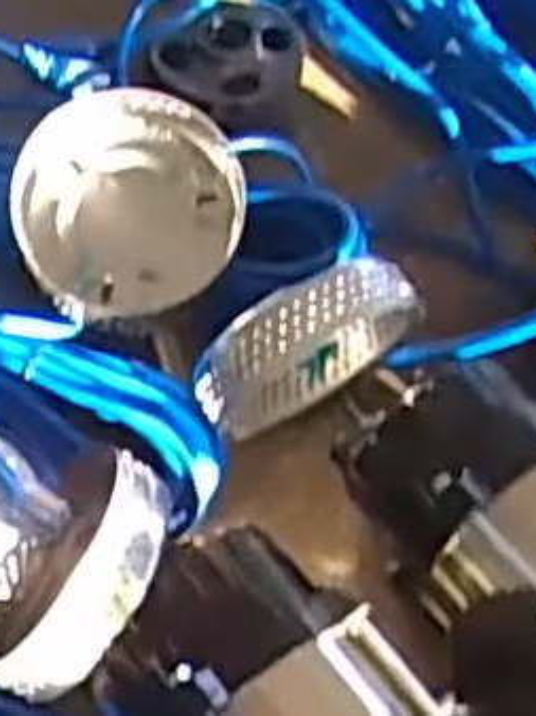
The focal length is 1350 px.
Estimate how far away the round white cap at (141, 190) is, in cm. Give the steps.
Edges: (8, 203), (247, 203)
Real span ≈ 11.5 cm
Span in the image = 247 − 8 = 239 px
Distance = focal length × real span ÷ span in the image = 1350 × 11.5 ÷ 239 = 65.0 cm
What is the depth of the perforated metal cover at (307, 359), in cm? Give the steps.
Edges: (203, 412), (407, 277)
Real span ≈ 11.0 cm
Span in the image = √((407 − 203)² + (412 − 277)²) = 245 px
Distance = focal length × real span ÷ span in the image = 1350 × 11.0 ÷ 245 = 60.6 cm
